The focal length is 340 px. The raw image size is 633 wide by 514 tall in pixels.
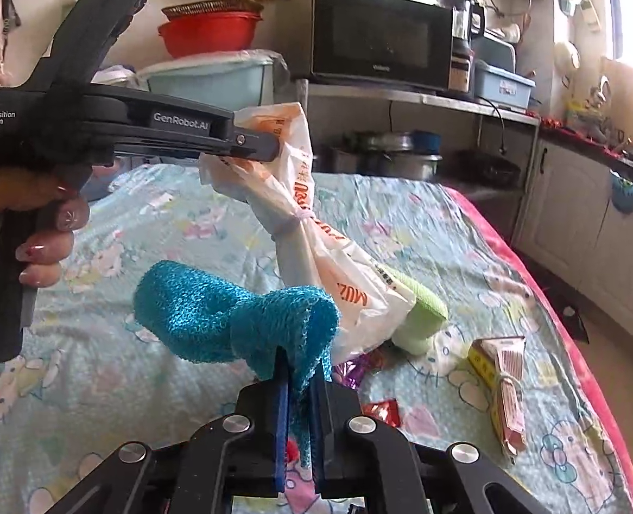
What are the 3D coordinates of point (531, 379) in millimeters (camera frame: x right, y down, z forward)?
(215, 116, 263)

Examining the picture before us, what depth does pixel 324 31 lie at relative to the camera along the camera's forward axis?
2.389 ft

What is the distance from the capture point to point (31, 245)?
111 mm

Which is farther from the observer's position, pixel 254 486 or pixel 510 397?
pixel 510 397

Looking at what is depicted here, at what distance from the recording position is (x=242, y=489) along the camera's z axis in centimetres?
6.2

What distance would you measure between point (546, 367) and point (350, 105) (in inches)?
47.65

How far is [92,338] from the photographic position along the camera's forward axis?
0.28m

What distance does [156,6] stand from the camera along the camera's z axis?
76.0 centimetres

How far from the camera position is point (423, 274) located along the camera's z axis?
0.41 meters

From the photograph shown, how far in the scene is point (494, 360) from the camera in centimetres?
25.5

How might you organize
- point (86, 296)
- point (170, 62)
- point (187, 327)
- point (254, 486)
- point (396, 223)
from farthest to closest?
1. point (170, 62)
2. point (396, 223)
3. point (86, 296)
4. point (187, 327)
5. point (254, 486)

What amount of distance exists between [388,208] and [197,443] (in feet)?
1.86

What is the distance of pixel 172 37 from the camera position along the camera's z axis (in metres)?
0.69

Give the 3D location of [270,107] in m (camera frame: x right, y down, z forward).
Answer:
(-0.029, -0.098, 0.201)

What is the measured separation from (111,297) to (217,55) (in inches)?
25.08

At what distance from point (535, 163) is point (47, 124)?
67.19 inches

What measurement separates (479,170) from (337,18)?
3.078 feet

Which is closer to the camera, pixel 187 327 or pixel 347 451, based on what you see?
pixel 347 451

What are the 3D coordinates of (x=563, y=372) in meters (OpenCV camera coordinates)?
(0.262, 0.115, 0.263)

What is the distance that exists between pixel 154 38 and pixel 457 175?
1.31m

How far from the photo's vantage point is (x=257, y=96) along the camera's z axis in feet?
2.65

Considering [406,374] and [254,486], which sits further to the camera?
[406,374]

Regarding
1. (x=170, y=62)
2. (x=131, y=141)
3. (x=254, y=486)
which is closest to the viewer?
(x=254, y=486)
